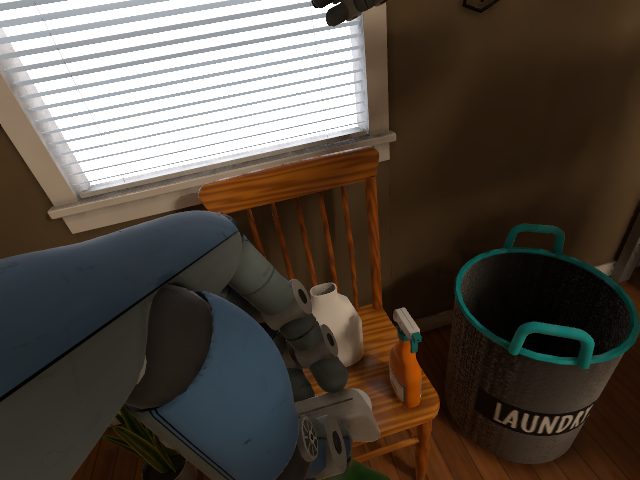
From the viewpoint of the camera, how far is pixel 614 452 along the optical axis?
110.9cm

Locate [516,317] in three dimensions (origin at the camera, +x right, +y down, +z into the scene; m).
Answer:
(0.719, 0.283, 1.291)

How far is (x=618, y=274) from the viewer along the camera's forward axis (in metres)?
1.642

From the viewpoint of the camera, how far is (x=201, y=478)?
3.973 ft

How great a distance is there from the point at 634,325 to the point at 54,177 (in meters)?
1.455

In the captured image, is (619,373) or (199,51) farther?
(619,373)

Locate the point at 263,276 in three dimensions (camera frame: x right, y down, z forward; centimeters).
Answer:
(-3.4, 2.2, 21.2)

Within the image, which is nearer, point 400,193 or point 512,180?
point 400,193

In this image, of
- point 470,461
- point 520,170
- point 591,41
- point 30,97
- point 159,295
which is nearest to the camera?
point 159,295

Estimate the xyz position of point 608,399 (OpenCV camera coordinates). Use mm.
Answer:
(1013, 560, 1240)

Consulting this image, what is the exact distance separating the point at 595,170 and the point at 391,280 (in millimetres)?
861

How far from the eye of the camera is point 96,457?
1319 mm

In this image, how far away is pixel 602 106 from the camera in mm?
1170

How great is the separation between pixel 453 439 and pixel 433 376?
0.241 m

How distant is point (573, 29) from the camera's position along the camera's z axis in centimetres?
100.3

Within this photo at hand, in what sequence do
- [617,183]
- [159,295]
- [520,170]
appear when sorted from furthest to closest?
[617,183], [520,170], [159,295]

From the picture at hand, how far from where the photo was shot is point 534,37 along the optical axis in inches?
38.88

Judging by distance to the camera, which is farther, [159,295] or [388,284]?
[388,284]

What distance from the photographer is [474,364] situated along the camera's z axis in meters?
0.991

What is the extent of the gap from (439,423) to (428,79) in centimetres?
113.6

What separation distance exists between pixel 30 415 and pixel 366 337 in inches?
40.08

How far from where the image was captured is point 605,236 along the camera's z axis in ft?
5.073

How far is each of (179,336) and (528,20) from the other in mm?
1220
